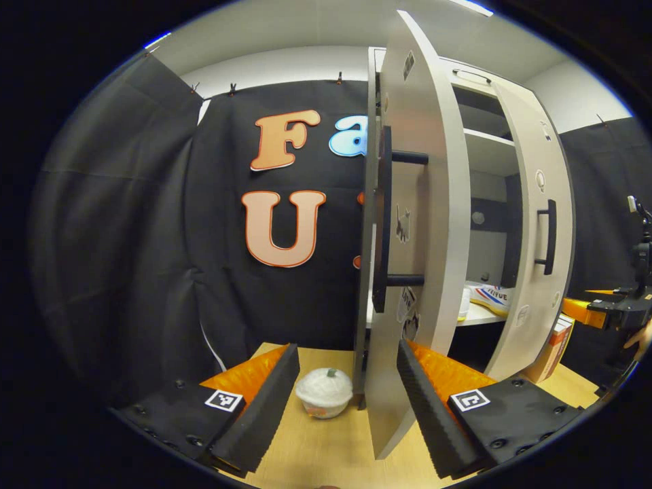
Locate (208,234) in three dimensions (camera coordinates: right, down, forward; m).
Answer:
(-0.512, -0.049, 0.840)

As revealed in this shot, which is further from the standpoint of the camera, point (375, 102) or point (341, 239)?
point (341, 239)

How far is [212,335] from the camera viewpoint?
2.653 ft

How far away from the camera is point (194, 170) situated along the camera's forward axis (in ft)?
2.725

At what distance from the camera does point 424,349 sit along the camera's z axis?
0.383ft

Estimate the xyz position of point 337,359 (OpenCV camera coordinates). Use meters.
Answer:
(0.031, 0.448, 0.648)

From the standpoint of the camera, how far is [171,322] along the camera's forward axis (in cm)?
66.1

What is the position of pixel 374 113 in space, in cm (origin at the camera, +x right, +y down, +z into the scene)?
(9.1, -30.8, 36.4)

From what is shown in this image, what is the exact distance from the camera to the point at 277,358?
119 mm

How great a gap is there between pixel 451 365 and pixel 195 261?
958 mm

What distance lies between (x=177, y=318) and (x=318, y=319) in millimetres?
601

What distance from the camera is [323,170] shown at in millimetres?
788

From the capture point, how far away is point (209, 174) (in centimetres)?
84.3

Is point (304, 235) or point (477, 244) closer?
point (477, 244)

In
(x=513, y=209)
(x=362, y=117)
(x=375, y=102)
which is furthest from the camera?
(x=362, y=117)

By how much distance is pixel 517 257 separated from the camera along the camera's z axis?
485 millimetres

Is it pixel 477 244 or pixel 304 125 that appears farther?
pixel 304 125

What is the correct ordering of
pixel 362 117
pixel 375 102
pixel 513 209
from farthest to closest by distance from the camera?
pixel 362 117, pixel 513 209, pixel 375 102

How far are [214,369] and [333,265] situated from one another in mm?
798

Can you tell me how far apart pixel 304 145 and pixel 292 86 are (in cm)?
48.9

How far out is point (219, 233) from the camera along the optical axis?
85.8 cm

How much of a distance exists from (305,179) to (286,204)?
12.9 centimetres

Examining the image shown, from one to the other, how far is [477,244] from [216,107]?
4.646 ft
